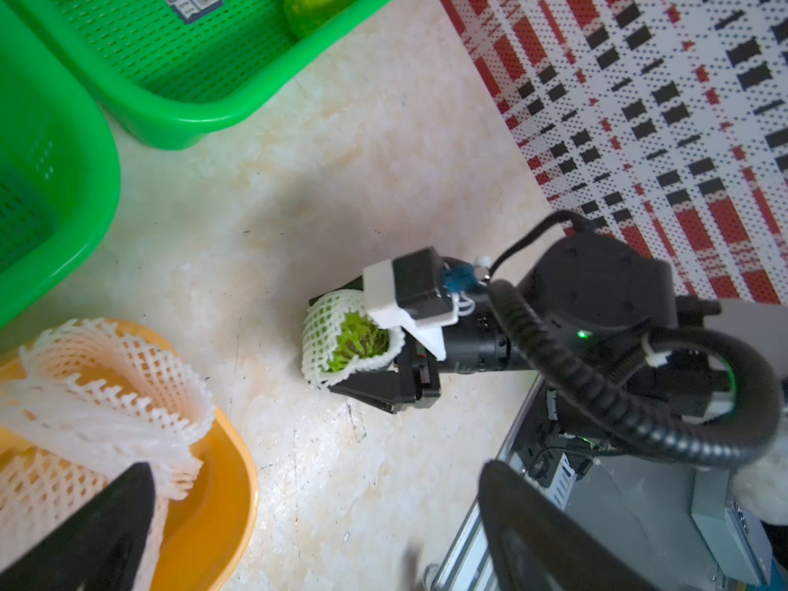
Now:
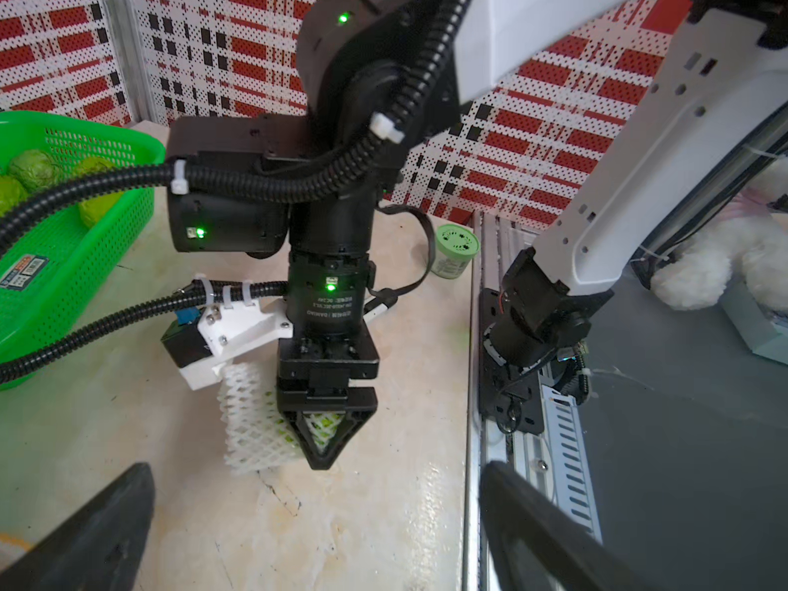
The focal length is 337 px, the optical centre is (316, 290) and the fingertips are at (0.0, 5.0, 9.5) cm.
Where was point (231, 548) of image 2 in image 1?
[304, 438]
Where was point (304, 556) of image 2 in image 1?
[353, 477]
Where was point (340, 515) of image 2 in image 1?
[389, 461]
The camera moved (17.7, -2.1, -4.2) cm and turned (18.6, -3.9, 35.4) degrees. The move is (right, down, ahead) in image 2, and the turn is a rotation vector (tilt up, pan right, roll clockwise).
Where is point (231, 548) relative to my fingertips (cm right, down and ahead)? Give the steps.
Same point in image 1: (304, 438)
Lens distortion: small
Corrected for the turn = (304, 438) rotated by (-18.6, 3.9, -35.4) degrees = (473, 556)
Disparity in x = 473 - 231 = 242 px
Pixels from centre = 473 - 316 = 157 px
Depth = (focal length × move right - pixels from centre × move ahead) / disparity = (337 × 17.7 - 157 × (-4.2)) / 242 = (5964.9 - (-659.4)) / 242 = 6624.3 / 242 = 27.4 cm
Right of the camera ≈ -6.9 cm
Down from the camera ≈ 19.7 cm
From the fingertips = (right, down, depth) - fingertips = (-6.9, 19.7, 27.4) - (0.0, 5.0, 9.5) = (-6.9, 14.7, 17.9) cm
Between the fingers? no
